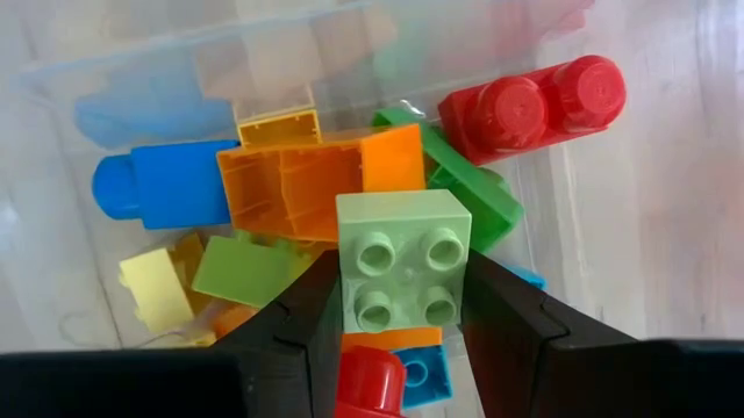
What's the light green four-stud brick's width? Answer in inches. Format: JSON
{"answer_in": 1.2}
